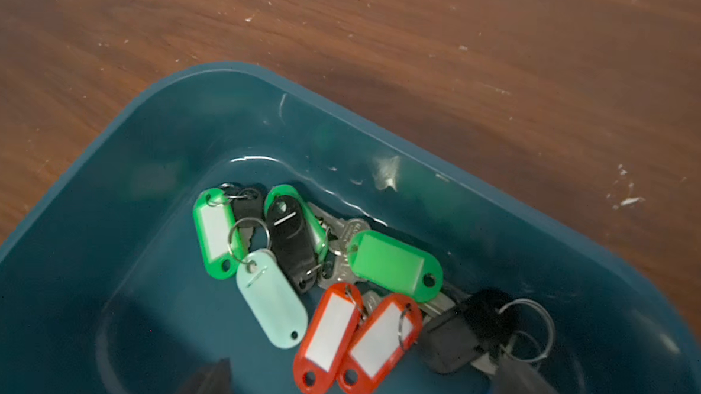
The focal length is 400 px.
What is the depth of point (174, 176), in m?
0.220
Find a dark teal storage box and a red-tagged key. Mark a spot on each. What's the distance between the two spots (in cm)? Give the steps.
Dark teal storage box: pixel (97, 315), depth ≈ 20.2 cm
Red-tagged key: pixel (338, 315), depth ≈ 18.9 cm
Gap in the image plane ≈ 12.3 cm
Depth gap = 20.2 - 18.9 = 1.3 cm
Distance = sqrt(gap in the image plane^2 + depth gap^2) = sqrt(12.3^2 + 1.3^2) = 12.4 cm
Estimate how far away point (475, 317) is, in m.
0.186
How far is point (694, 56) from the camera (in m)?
0.251
